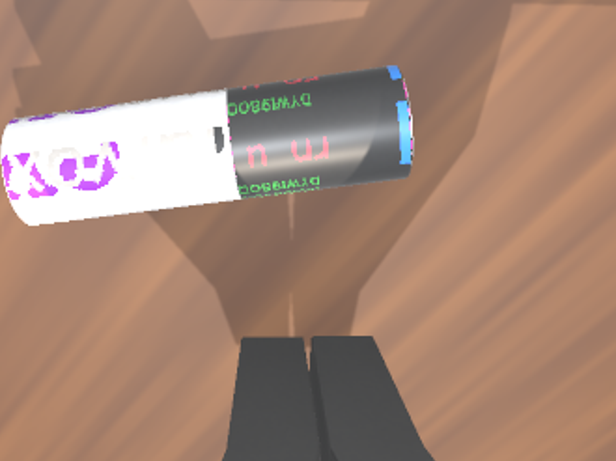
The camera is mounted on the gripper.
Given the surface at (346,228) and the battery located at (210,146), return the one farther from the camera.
The surface at (346,228).
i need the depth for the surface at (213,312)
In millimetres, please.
108mm.
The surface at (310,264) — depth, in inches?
4.1in.
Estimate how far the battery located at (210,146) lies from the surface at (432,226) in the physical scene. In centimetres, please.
3.9cm.
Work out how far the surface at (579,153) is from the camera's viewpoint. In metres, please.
0.099m.
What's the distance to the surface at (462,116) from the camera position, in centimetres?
9.5cm.
